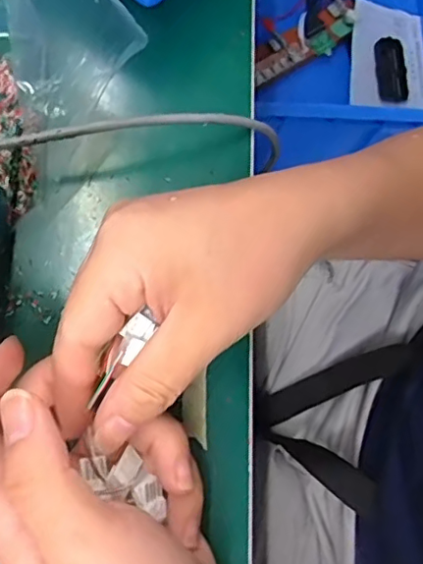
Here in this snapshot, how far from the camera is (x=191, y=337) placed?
0.224 m

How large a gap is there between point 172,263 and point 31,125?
0.522 ft

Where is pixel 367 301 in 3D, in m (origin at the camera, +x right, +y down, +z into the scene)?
(0.134, 0.014, 0.497)

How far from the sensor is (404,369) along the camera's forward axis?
436 millimetres

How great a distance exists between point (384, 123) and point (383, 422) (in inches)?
15.77

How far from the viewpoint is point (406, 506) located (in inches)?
14.81

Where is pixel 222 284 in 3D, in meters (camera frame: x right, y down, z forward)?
(0.004, 0.000, 0.218)

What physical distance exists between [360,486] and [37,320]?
255mm

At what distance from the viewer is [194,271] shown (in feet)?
0.706

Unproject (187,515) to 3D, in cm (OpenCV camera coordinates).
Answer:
(-1.0, 9.5, 25.3)

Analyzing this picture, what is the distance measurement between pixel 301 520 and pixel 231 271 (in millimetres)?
327

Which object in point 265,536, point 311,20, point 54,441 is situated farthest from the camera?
point 311,20

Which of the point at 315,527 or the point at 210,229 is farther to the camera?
the point at 315,527

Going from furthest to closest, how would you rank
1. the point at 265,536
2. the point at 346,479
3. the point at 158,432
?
the point at 265,536
the point at 346,479
the point at 158,432

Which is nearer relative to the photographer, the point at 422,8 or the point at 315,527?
the point at 315,527

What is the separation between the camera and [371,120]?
0.677 m

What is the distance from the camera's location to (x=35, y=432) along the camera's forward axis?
0.202m

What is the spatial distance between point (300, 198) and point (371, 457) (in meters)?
0.261

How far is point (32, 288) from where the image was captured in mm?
303

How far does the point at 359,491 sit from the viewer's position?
1.364 ft

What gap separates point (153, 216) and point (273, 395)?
336 millimetres

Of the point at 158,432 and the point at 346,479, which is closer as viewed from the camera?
the point at 158,432

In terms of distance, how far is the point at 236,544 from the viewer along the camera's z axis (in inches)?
11.38
